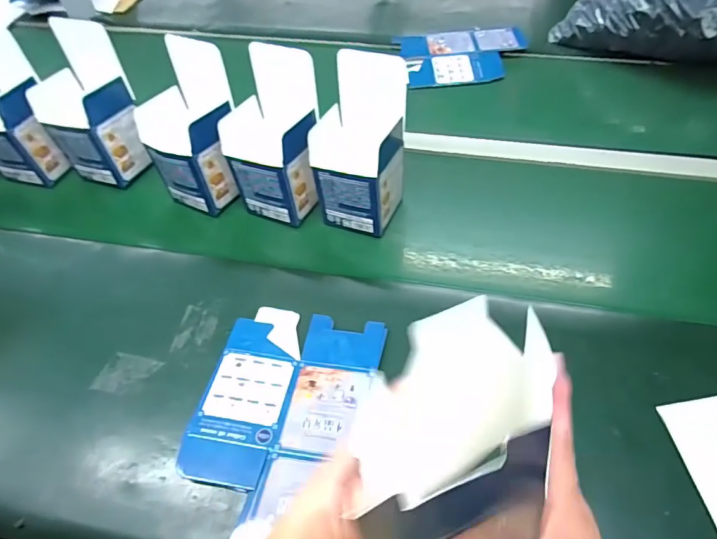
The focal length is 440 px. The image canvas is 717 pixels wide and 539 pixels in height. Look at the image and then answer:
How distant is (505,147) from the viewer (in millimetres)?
774

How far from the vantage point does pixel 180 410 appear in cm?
44.2

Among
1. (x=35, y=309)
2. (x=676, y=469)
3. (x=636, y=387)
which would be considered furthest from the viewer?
(x=35, y=309)

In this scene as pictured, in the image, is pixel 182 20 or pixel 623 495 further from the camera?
pixel 182 20

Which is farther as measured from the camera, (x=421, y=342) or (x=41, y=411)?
(x=41, y=411)

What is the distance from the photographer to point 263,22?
2.980 ft

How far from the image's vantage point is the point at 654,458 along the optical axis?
36.3 centimetres

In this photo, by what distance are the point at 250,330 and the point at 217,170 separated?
0.727 feet

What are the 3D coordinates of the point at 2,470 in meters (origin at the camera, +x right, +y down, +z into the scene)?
(-0.327, 0.187, 0.422)

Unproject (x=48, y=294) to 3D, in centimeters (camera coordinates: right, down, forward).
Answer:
(-35.4, 3.0, 53.0)

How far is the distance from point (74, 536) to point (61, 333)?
8.40 inches

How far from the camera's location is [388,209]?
549 mm

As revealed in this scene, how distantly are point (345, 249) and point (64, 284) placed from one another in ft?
1.077

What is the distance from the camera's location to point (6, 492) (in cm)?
40.7

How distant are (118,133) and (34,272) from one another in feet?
0.672

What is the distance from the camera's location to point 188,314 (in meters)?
0.504

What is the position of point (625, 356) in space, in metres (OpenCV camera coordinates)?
(0.266, 0.086, 0.413)

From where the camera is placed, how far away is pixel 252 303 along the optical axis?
522mm

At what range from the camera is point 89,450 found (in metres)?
0.426

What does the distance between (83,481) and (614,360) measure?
1.679ft

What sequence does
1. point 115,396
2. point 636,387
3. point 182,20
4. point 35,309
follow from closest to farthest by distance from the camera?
point 636,387, point 115,396, point 35,309, point 182,20

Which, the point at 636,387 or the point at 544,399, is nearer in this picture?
the point at 544,399

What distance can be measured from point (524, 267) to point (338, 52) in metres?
0.318
